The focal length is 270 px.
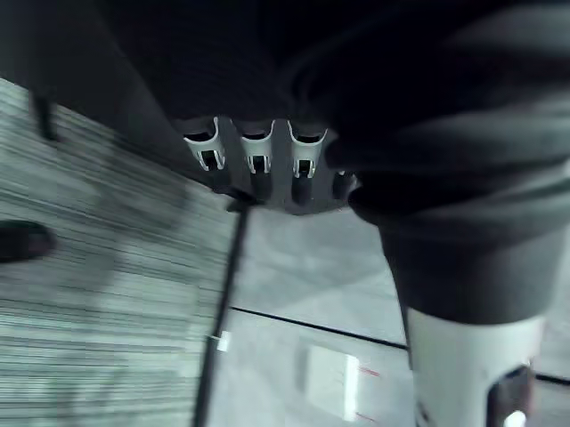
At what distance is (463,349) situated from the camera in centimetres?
6.3

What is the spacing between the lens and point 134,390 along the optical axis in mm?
527

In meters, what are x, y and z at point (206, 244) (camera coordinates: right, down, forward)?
(-0.215, 0.053, 0.657)

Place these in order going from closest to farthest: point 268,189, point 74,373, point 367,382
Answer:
1. point 268,189
2. point 367,382
3. point 74,373

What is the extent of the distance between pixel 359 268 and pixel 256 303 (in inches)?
11.41

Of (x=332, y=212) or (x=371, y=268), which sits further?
(x=332, y=212)

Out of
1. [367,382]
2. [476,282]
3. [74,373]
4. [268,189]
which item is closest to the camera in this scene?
[476,282]

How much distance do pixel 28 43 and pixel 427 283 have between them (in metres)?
0.32

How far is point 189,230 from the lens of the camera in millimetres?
635

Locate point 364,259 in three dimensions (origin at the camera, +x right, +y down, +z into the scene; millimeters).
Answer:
(114, 60, 439)

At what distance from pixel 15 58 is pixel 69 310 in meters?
0.42

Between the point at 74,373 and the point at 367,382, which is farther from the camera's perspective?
the point at 74,373

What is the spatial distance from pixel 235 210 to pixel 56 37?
534 millimetres

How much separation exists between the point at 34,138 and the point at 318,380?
0.64 m

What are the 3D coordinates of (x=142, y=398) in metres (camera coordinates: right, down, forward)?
(-0.299, 0.348, 0.533)

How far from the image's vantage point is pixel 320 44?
5.0 centimetres

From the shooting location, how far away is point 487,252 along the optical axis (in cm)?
5.8

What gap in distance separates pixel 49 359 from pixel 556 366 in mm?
693

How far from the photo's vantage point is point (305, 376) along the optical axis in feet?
1.49

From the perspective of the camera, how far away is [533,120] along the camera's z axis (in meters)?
0.05

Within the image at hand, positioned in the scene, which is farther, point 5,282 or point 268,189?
point 5,282

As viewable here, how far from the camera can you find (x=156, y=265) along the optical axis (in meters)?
0.58

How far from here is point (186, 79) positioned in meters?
0.07
